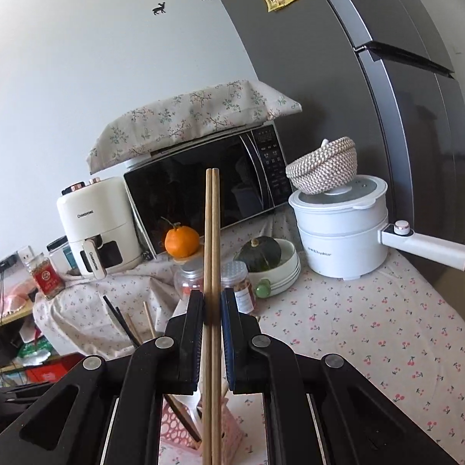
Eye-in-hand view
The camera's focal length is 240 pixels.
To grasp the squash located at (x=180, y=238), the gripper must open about 8.1 centimeters.
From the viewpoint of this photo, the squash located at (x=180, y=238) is 52.6 centimeters away.
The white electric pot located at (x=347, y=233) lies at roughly 40.4 centimeters from the camera.
